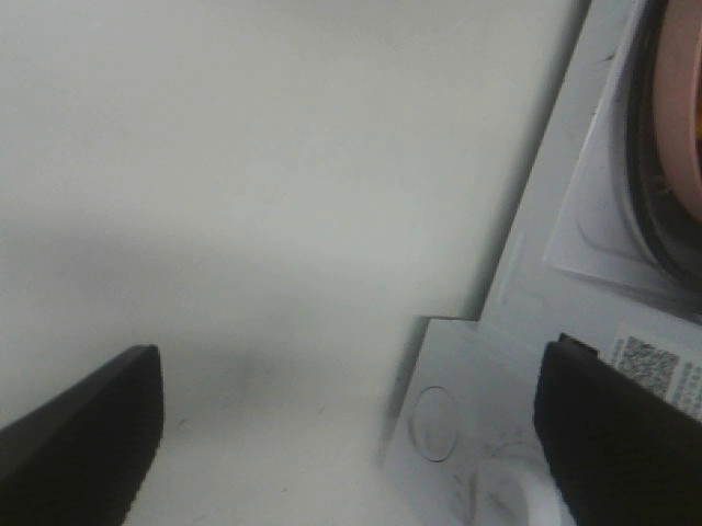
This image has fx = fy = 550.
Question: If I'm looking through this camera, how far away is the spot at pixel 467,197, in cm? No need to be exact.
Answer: Approx. 31 cm

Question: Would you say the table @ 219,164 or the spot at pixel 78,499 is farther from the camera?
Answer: The table @ 219,164

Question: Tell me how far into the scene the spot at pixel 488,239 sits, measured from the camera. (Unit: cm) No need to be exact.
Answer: Approx. 32 cm

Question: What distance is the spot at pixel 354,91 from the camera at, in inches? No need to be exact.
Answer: Approx. 10 in

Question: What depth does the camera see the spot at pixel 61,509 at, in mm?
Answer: Approx. 79 mm

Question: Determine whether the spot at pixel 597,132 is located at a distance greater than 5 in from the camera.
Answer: Yes

